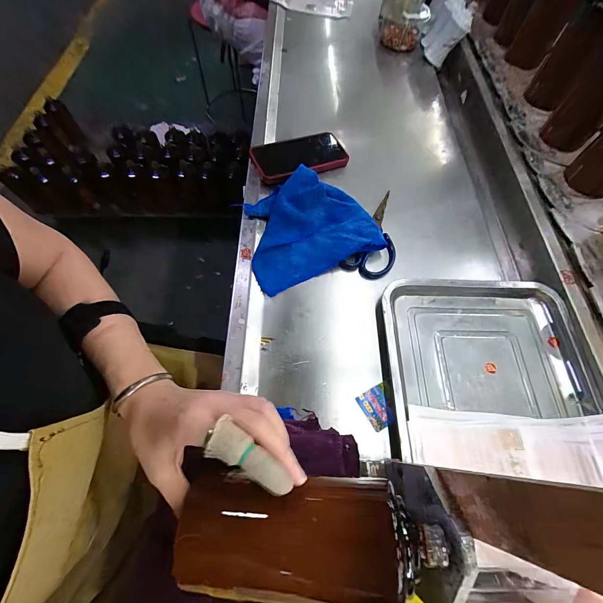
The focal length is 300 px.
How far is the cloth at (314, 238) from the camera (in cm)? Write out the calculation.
Edges: (251, 268), (372, 217)
Physical size ≈ 20.0 cm
Size in pixels = √((372 − 251)² + (268 − 217)²) = 131 px
Depth = focal length × physical size / size in pixels = 300 × 20.0 / 131 = 45.8 cm
